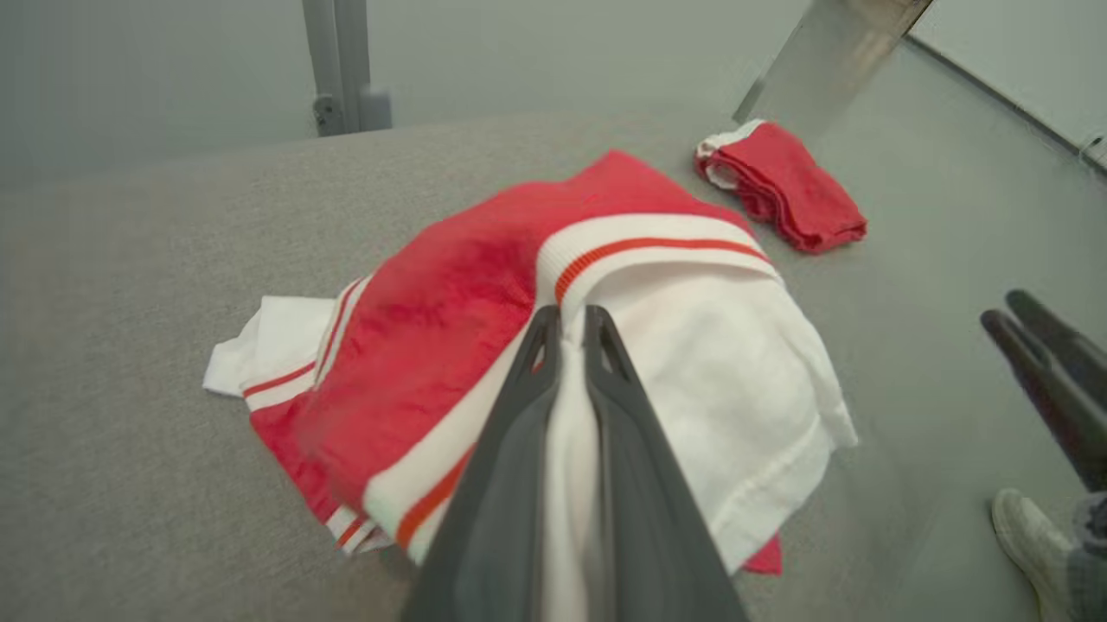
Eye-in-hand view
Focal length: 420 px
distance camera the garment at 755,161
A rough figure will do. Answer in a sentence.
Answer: The depth is 0.39 m.
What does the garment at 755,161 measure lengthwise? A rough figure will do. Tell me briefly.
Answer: Roughly 0.16 m.
